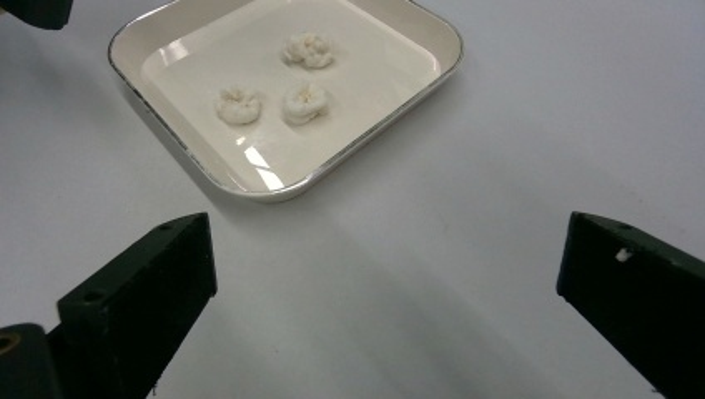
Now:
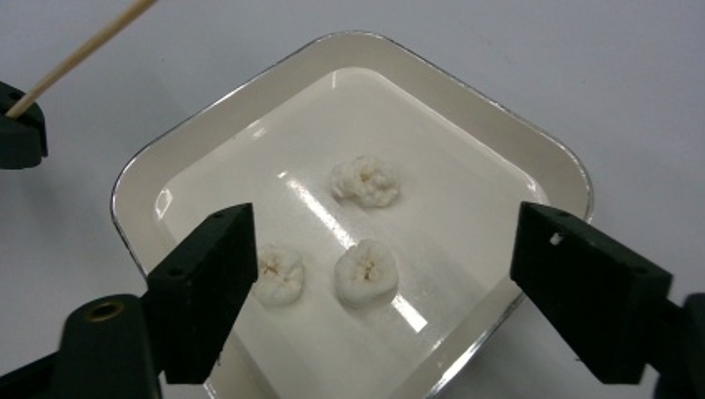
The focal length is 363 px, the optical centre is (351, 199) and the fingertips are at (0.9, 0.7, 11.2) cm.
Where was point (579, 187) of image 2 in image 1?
[455, 47]
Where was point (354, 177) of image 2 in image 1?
[300, 42]
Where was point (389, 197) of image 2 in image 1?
[326, 59]
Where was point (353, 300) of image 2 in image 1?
[294, 112]
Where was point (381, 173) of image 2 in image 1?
[320, 39]
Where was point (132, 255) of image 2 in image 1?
[128, 84]
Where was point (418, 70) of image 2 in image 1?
out of view
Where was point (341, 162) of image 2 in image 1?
[290, 35]
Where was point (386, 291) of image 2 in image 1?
[318, 108]
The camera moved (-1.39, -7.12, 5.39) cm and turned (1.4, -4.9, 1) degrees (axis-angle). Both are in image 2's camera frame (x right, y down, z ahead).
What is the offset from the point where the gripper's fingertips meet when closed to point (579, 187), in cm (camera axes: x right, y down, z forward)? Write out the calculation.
Same point in image 1: (455, 47)
Lens distortion: small
With the camera's turn undone = (455, 47) rotated by (-1.4, 4.9, -1) degrees = (486, 51)
Disparity in y = 51 - 187 = -136 px
Pixels from centre = 51 - 199 = -148 px
Depth = (focal length · move down - pixels from centre · move ahead) / disparity = (363 · (-7.12) - (-148) · 5.39) / (-136) = (-2584.56 - (-797.72)) / (-136) = -1786.84 / (-136) = 13.1 cm
Right of the camera = (x - centre x) · depth / focal length = (579 - 351) · 13.1 / 363 = 8.2 cm
Down from the camera = (y - centre y) · depth / focal length = (187 - 199) · 13.1 / 363 = -0.4 cm
From the fingertips = (right, down, depth) - fingertips = (8.2, -0.4, 13.1) - (0.9, 0.7, 11.2) = (7.3, -1.1, 1.9) cm
Is that point where the fingertips would close? no
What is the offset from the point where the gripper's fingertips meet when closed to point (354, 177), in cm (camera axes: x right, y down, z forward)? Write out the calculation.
Same point in image 1: (300, 42)
Lens distortion: small
With the camera's turn undone = (300, 42) rotated by (-1.4, 4.9, -1) degrees = (329, 54)
Disparity in y = 54 - 177 = -123 px
Pixels from centre = 54 - 199 = -145 px
Depth = (focal length · move down - pixels from centre · move ahead) / disparity = (363 · (-7.12) - (-145) · 5.39) / (-123) = (-2584.56 - (-781.55)) / (-123) = -1803.01 / (-123) = 14.7 cm
Right of the camera = (x - centre x) · depth / focal length = (354 - 351) · 14.7 / 363 = 0.1 cm
Down from the camera = (y - centre y) · depth / focal length = (177 - 199) · 14.7 / 363 = -0.9 cm
From the fingertips = (right, down, depth) - fingertips = (0.1, -0.9, 14.7) - (0.9, 0.7, 11.2) = (-0.8, -1.6, 3.5) cm
Is that point where the fingertips would close? no
